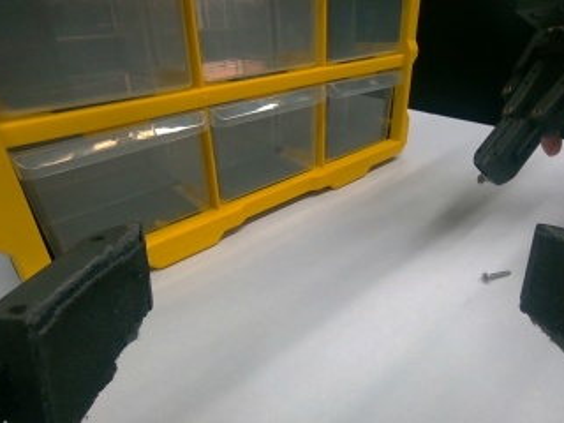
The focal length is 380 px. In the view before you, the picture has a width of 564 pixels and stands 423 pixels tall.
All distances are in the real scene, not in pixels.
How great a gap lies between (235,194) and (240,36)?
0.123 metres

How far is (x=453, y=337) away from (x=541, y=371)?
47 mm

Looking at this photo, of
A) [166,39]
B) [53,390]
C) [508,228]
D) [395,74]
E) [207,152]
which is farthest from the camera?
[395,74]

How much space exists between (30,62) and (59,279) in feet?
0.617

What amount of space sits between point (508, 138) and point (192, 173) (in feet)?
0.735

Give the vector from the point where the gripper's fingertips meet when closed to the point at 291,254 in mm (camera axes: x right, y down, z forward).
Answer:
(-7, 26, 189)

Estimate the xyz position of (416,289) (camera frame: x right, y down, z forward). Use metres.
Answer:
(0.094, 0.054, 0.261)

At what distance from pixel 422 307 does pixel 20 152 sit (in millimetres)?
253

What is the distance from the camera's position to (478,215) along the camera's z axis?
1.114 ft

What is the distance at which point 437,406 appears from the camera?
0.614 ft

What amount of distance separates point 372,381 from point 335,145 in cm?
24.5

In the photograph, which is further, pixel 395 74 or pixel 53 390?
pixel 395 74

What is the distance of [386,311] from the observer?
245 mm

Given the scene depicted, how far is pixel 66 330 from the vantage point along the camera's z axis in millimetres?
66

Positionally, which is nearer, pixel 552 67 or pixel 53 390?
pixel 53 390

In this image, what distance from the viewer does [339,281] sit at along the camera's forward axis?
0.272 metres

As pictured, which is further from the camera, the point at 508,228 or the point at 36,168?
the point at 508,228

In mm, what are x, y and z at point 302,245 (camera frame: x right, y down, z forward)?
(17, 28, 310)

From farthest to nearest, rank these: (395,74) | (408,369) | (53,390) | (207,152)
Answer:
(395,74) → (207,152) → (408,369) → (53,390)

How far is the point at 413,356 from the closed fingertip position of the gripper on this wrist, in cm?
13.9

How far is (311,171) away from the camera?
37.4 cm

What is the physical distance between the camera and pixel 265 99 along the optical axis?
0.299 m

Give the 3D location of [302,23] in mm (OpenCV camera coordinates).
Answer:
(17, -151, 307)

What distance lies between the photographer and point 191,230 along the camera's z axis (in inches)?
11.63

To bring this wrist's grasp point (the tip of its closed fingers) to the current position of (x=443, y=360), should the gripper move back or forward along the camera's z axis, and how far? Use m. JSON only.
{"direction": "forward", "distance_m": 0.097}

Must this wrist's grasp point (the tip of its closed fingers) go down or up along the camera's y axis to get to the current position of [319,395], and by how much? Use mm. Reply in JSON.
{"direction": "down", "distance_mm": 88}

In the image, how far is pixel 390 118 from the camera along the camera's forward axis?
1.420ft
